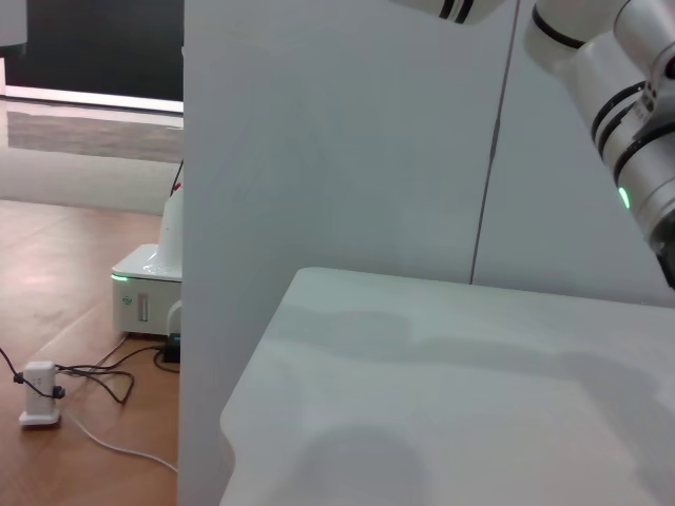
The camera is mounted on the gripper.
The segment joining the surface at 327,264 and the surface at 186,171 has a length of 0.22 m.
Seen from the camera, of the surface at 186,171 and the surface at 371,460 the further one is the surface at 186,171.
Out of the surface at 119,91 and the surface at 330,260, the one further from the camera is the surface at 119,91.
